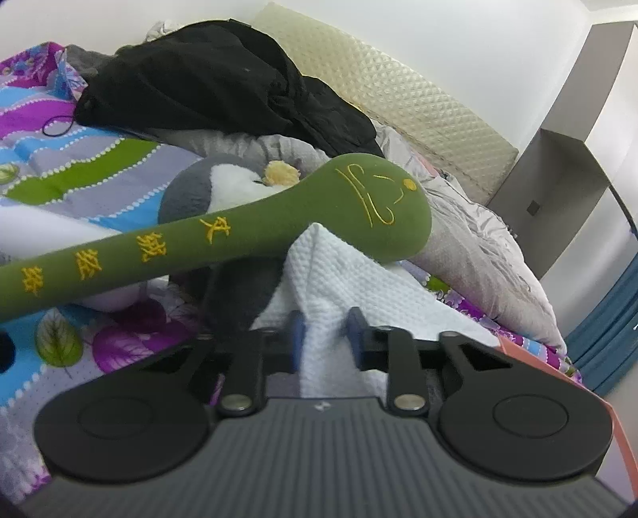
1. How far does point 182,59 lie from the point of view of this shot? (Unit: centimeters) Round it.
Roughly 32 centimeters.
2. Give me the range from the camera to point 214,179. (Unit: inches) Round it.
Roughly 8 inches.
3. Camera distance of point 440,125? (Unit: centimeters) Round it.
It's 155 centimeters away.
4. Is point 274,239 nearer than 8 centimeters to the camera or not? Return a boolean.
False
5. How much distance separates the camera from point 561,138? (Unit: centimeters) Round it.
Its depth is about 126 centimeters.
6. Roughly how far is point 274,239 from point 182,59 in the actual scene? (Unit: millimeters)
approx 342 millimeters
